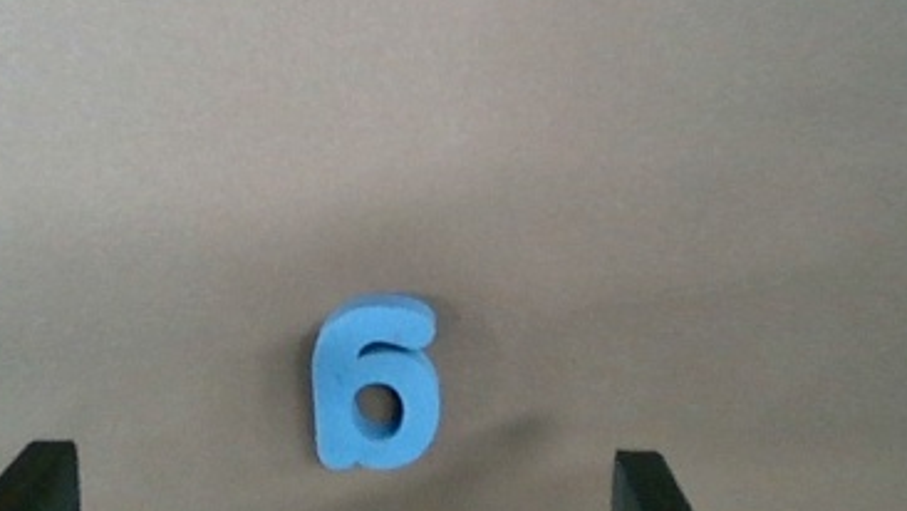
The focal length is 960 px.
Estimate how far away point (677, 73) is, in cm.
17.4
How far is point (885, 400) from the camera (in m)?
0.18
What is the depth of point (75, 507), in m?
0.15
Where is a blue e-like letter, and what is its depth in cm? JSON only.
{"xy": [375, 338], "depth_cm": 17.6}
